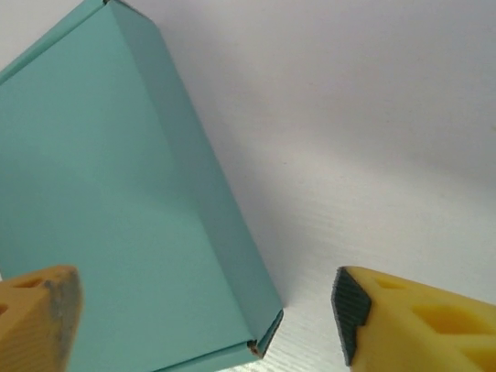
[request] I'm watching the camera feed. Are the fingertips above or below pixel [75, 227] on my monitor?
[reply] Below.
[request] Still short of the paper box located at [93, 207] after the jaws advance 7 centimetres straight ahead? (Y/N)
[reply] N.
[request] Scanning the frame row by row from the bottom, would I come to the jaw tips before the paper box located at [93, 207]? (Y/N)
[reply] Y.
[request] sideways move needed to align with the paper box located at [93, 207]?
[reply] Left 4.6 centimetres.
